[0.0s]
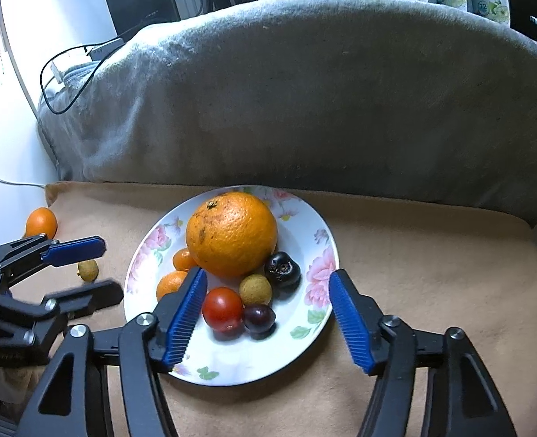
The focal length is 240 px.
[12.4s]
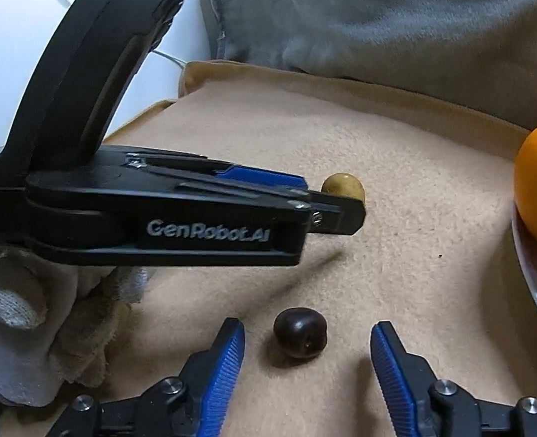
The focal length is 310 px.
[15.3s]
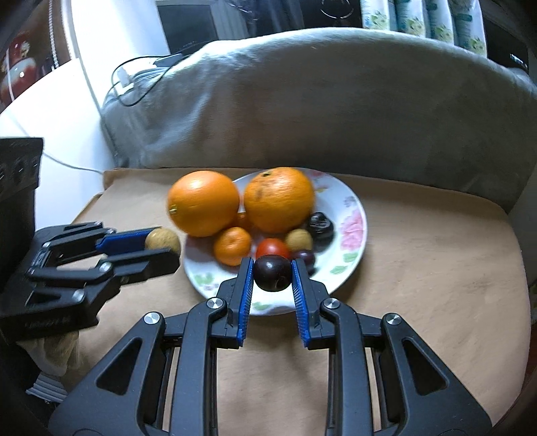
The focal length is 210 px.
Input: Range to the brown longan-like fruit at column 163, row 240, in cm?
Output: 12
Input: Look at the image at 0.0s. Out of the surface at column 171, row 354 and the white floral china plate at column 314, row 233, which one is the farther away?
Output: white floral china plate at column 314, row 233
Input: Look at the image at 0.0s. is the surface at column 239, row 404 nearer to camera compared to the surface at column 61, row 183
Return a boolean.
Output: true
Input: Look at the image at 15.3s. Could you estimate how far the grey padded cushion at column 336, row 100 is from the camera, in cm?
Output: 18
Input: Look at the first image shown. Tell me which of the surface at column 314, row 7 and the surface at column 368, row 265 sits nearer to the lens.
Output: surface at column 314, row 7
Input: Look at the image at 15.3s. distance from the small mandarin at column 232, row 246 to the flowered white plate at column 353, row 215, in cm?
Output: 11
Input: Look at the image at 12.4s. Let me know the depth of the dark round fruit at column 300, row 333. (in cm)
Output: 12
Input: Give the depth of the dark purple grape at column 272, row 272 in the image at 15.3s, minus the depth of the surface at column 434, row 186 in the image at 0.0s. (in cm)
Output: -6
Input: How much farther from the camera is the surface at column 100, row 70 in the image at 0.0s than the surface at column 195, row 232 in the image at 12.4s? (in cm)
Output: 11
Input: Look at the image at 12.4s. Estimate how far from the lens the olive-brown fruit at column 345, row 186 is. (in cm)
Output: 17
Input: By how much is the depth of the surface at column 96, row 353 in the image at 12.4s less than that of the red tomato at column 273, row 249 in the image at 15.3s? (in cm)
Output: 6
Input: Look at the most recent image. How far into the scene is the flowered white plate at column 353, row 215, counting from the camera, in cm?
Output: 18
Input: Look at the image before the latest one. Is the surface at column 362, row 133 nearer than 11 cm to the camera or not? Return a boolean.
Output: false
